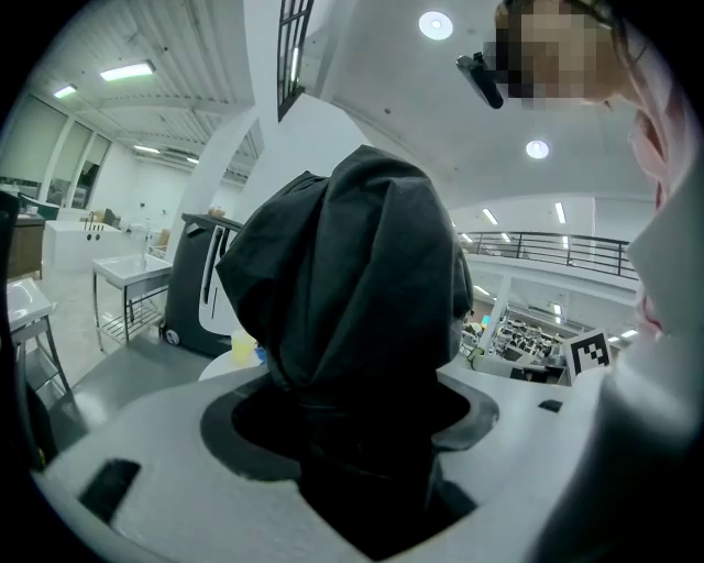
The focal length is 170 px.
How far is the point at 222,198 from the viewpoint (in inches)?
142.79

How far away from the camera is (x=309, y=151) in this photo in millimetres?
2226

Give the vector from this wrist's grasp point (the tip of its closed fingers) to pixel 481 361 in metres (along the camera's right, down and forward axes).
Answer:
(0.170, 0.058, 0.073)

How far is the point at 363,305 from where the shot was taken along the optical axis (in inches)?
2.63

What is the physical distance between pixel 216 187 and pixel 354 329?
6.982 ft

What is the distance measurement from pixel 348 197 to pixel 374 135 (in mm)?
7381

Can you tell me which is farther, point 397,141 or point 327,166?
point 397,141

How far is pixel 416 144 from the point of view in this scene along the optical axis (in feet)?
15.516

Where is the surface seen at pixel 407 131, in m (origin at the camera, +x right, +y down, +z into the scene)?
(1.866, -5.048, 4.325)

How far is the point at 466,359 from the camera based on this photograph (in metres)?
3.555

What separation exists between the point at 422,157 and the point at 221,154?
659.7 cm

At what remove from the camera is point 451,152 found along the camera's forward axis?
14.076 feet

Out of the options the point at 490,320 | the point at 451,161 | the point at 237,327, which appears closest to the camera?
the point at 237,327

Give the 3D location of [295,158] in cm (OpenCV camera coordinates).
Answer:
(-88.6, -191.2, 218.4)

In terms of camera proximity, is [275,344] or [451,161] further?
[451,161]

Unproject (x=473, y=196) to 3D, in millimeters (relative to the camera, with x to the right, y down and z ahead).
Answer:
(4590, -3209, 5070)

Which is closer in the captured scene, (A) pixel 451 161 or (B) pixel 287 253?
(B) pixel 287 253

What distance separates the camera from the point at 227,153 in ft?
3.971

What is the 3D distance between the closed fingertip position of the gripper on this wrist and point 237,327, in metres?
1.378

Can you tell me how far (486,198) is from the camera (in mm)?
4656

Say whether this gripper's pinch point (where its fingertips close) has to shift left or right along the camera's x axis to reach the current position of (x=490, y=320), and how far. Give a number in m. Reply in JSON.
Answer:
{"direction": "right", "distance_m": 3.663}

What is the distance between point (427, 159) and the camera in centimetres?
517.1

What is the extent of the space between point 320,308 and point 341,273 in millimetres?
18

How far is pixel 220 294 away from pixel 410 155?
7.262m

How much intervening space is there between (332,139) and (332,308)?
329.2 centimetres

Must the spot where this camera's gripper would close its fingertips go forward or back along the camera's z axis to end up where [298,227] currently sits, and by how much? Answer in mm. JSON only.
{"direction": "back", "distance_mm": 36}

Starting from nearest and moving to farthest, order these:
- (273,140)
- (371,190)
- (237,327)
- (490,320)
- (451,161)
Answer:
(371,190), (237,327), (273,140), (490,320), (451,161)
